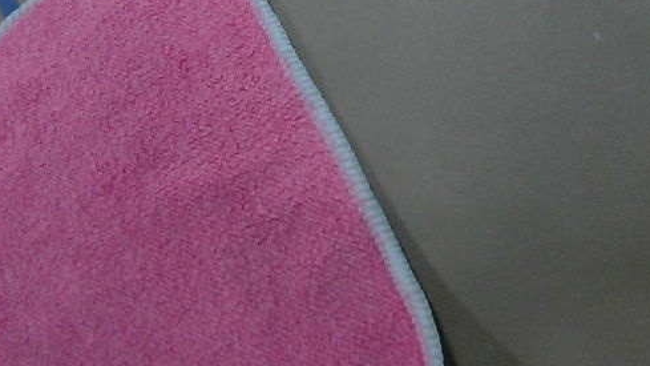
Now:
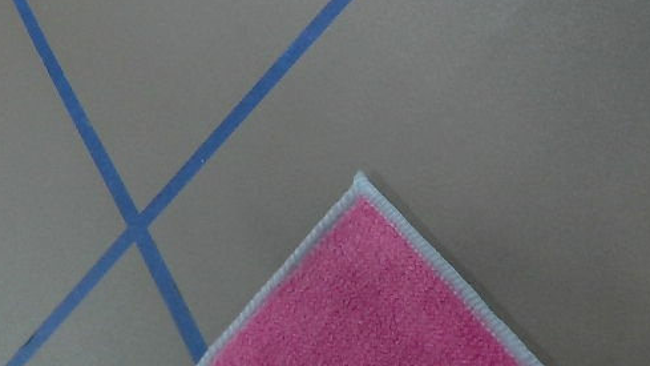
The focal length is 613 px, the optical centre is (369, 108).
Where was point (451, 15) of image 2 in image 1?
out of view
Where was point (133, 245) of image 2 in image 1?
out of view
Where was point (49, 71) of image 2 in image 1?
out of view
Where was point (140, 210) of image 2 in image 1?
out of view
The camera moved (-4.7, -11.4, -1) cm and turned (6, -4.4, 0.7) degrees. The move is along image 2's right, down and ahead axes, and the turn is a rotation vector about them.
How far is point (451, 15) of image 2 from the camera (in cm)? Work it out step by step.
Same point in image 1: out of view, so can't triangulate
Depth ≈ 27.9 cm
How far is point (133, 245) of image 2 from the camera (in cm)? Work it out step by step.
Same point in image 1: out of view, so can't triangulate
Depth ≈ 33.1 cm
